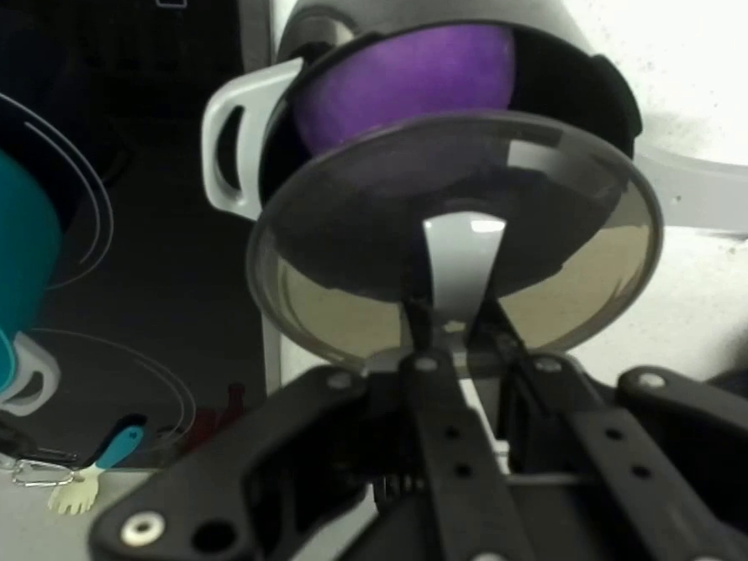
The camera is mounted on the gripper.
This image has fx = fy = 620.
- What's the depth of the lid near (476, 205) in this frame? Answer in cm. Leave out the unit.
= 14.5
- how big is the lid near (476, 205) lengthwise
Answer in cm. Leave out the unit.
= 10.3
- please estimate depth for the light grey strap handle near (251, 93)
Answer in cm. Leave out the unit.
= 17.2
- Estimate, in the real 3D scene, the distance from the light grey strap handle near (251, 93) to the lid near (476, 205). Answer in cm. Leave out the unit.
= 7.1
